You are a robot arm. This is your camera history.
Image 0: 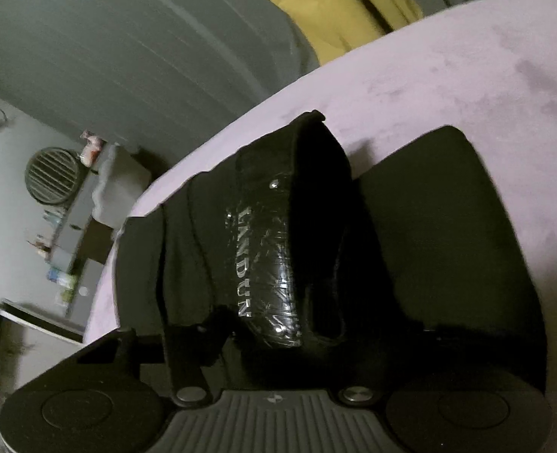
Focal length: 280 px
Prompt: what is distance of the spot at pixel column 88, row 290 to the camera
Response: approx. 1.49 metres

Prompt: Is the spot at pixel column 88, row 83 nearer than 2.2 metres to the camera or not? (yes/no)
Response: yes

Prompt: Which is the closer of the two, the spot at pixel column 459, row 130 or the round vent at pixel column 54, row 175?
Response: the spot at pixel column 459, row 130

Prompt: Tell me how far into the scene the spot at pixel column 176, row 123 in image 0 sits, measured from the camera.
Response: approx. 1.38 metres

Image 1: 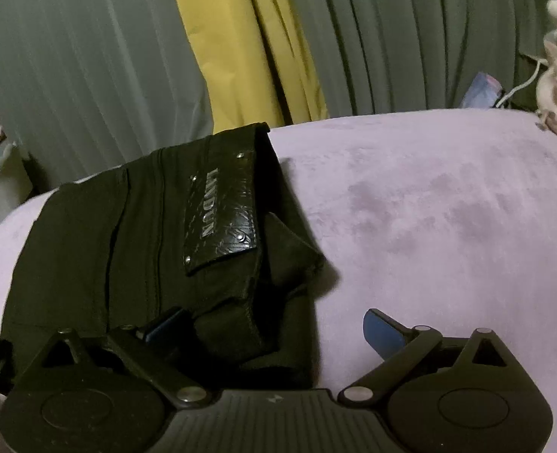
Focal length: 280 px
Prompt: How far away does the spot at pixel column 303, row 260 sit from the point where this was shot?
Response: approx. 0.15 metres

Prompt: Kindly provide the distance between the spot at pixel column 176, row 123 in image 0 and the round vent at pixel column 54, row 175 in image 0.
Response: approx. 1.28 metres

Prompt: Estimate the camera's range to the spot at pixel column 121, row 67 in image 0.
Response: approx. 1.04 metres

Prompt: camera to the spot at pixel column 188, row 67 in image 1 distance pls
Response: approx. 0.80 metres

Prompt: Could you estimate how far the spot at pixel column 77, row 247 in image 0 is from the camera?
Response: approx. 1.48 metres

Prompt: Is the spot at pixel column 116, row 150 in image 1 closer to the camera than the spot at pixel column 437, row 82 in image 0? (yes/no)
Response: no

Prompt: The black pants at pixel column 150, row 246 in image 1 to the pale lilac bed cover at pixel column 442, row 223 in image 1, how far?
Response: approx. 0.21 metres

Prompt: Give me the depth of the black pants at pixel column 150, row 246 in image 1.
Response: approx. 0.18 metres

